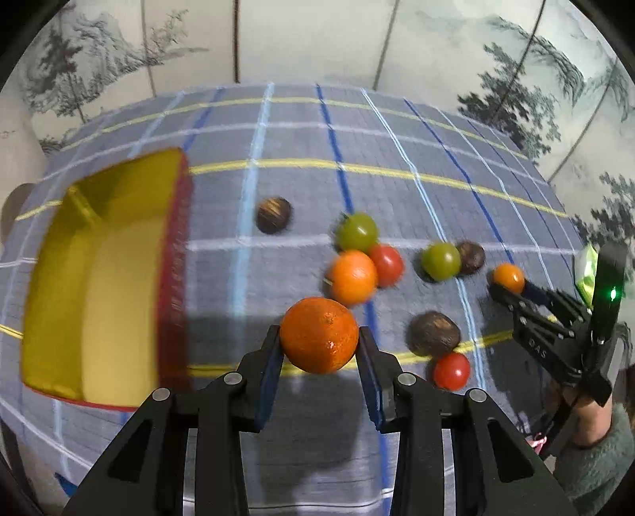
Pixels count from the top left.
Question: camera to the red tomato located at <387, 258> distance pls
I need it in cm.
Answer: 18.4 cm

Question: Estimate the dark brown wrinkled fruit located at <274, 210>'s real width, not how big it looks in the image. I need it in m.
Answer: 0.031 m

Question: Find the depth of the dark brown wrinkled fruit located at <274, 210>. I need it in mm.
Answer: 206 mm

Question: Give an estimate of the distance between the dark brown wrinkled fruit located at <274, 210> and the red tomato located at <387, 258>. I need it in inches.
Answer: 4.1 in

